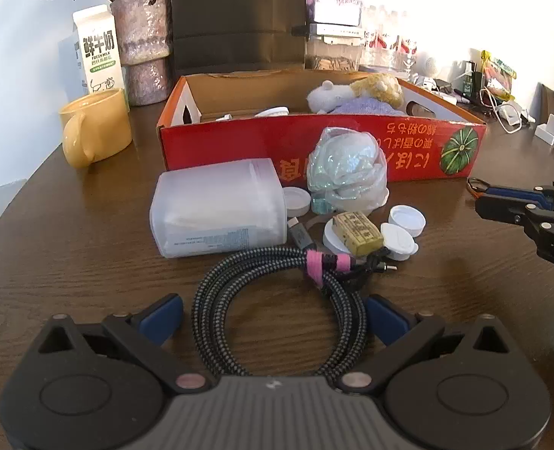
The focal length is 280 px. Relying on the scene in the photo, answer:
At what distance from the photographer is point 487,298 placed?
0.155 m

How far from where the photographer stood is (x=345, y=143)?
189mm

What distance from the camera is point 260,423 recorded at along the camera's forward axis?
45mm

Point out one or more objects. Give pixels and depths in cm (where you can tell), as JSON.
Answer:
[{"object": "frosted plastic container", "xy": [218, 213], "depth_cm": 16.3}, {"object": "red cardboard box", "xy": [239, 146], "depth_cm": 19.9}, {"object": "small yellow block", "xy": [356, 233], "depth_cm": 17.2}, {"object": "yellow mug", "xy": [95, 131], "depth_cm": 27.8}, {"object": "coiled braided cable", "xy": [277, 306]}, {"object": "crumpled clear bag", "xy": [347, 175]}]

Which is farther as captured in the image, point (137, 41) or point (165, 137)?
point (137, 41)

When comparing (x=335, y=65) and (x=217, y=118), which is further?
(x=335, y=65)

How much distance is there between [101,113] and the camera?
0.902ft

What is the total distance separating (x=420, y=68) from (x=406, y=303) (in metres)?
0.698

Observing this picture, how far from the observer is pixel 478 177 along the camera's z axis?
288 millimetres

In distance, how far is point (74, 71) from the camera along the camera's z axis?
0.477 metres

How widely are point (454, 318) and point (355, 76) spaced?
15.36 inches

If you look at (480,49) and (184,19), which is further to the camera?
(480,49)

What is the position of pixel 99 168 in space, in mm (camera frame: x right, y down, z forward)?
(-215, -69, 292)

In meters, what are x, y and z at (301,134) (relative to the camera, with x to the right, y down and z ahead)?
(0.018, -0.068, 0.204)

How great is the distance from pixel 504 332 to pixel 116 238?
9.65 inches

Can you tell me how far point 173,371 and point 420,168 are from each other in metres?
0.274

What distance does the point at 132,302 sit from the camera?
15.6 cm

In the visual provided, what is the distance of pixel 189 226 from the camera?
16.0 cm
